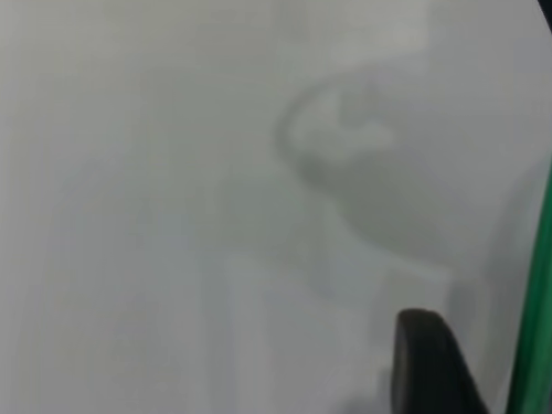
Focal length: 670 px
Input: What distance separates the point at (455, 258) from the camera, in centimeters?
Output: about 24.0 cm
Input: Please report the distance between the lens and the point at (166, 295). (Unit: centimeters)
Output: about 25.5 cm
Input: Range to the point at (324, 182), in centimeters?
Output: about 25.8 cm
